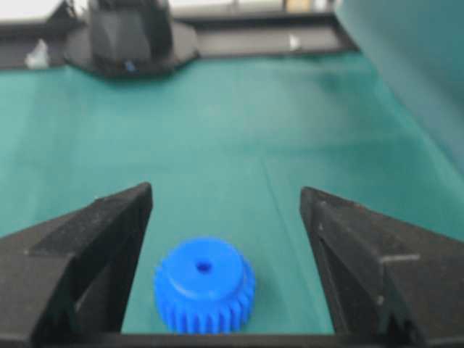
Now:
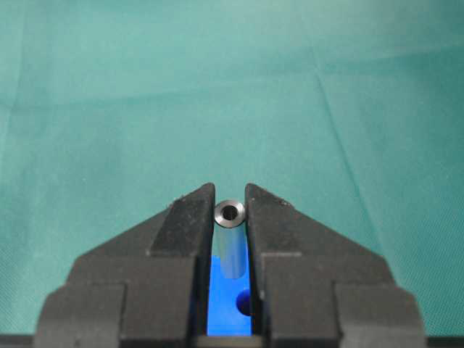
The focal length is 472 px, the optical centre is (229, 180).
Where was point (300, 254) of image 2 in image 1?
on the gripper
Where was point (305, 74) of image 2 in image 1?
[254, 156]
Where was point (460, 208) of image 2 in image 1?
hidden
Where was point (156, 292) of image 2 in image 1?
on the gripper
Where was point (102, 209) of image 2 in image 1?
hidden
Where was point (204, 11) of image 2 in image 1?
[186, 115]
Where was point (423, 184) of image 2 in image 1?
hidden
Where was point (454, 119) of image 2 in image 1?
[354, 186]
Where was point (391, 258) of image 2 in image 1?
[304, 266]
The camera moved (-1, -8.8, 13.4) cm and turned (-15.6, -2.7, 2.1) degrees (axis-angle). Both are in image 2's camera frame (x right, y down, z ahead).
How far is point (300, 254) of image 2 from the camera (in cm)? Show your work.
Match in image 1: it moves with the camera, so can't triangulate
Depth ≈ 9.7 cm
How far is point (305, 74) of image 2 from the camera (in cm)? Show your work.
Match in image 1: (254, 156)
Lens distortion: small
With the camera's turn undone = (254, 156) rotated by (15.6, 2.7, -2.1) degrees = (275, 20)
Shift in y = 20 − 74 = -54 px
Pixels from centre = 20 − 180 = -160 px
Depth = (focal length × move down − pixels from centre × move ahead) ÷ shift = (472 × (-8.8) − (-160) × 13.4) ÷ (-54) = (-4153.6 − (-2144)) ÷ (-54) = -2009.6 ÷ (-54) = 37.2 cm
